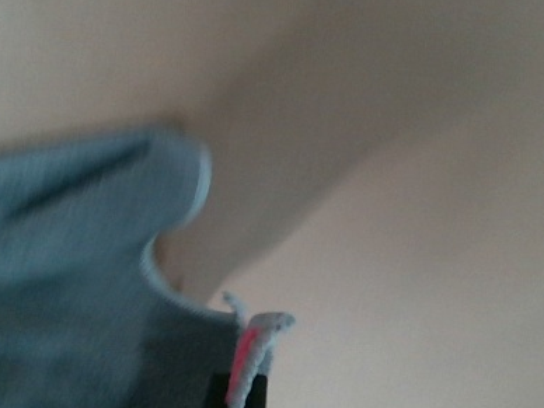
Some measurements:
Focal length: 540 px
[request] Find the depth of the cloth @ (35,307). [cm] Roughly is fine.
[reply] 22
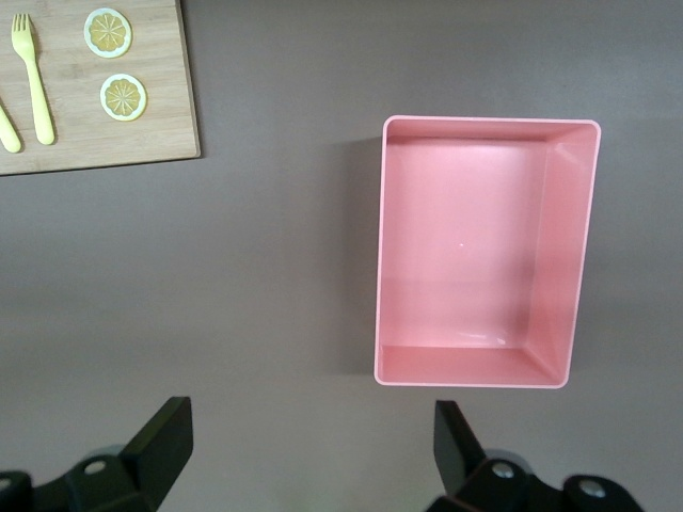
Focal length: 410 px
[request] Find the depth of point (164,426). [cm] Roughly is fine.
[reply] 13
